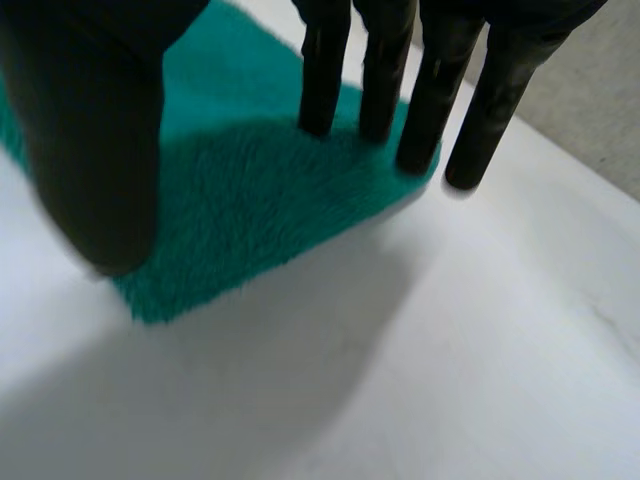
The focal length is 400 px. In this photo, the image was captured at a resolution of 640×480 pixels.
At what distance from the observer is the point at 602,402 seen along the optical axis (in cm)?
19.0

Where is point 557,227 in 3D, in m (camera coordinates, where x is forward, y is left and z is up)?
(0.324, -0.199, 0.008)

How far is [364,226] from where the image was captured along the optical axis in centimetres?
20.7

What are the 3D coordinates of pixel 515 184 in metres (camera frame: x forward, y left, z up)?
(0.352, -0.179, 0.047)

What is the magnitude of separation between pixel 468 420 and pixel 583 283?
0.18m

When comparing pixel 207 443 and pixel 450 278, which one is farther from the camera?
pixel 450 278

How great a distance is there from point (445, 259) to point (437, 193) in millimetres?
69

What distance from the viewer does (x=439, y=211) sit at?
25.4 cm

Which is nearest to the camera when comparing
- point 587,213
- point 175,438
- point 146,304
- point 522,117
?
point 175,438

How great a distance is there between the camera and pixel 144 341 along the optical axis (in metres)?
0.12

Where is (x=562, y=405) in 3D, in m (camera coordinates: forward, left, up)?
(0.176, -0.111, -0.076)

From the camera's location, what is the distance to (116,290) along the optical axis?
12.6 centimetres

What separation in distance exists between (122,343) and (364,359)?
8.3 centimetres

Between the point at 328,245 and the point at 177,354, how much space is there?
8.7 centimetres

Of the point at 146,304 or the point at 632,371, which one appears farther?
the point at 632,371

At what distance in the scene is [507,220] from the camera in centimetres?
29.0

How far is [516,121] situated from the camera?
0.55 metres

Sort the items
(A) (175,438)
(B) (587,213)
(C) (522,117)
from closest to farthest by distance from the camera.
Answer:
(A) (175,438), (B) (587,213), (C) (522,117)

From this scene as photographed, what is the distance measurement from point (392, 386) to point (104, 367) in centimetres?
9.6

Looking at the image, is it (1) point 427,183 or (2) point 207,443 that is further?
(1) point 427,183

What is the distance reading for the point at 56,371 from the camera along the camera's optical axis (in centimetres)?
10.3

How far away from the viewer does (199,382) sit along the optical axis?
4.57 inches

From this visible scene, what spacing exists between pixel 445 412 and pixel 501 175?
26.5cm
